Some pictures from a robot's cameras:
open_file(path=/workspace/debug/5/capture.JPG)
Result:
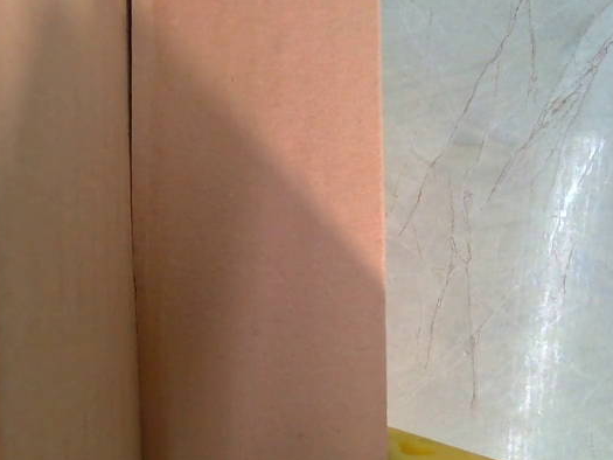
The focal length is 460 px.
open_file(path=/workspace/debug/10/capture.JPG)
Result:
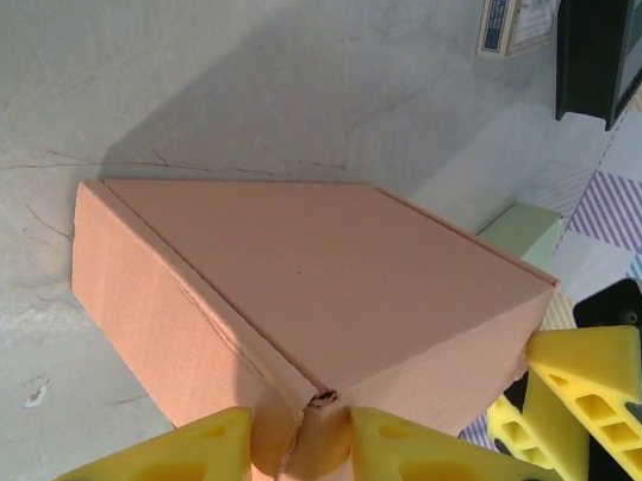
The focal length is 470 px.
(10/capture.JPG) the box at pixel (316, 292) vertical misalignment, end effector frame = up 0.013 m
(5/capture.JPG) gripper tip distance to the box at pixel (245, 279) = 0.043 m
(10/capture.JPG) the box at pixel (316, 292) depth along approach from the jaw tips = 0.032 m
